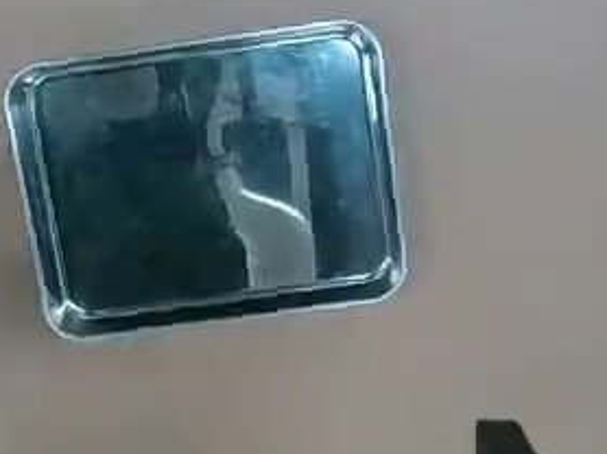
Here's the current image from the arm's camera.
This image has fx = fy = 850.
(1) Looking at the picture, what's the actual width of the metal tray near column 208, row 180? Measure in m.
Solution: 0.267 m.
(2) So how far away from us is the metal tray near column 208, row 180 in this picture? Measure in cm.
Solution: 60.8 cm.
